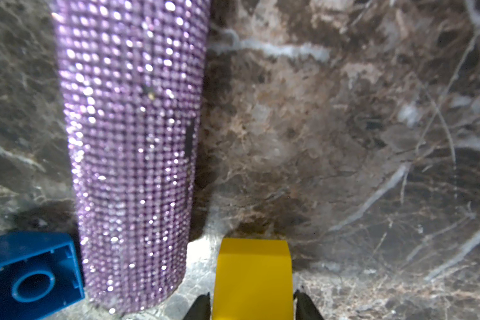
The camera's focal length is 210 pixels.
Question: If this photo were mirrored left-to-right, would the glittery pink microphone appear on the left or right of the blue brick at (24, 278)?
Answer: Left

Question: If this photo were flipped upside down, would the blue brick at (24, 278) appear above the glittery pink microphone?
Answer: Yes

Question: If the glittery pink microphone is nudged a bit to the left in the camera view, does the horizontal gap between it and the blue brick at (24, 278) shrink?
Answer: Yes

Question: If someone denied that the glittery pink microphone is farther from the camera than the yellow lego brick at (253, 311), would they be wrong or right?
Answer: Right

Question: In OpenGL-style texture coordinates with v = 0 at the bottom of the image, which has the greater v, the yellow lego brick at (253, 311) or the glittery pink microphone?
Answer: The glittery pink microphone

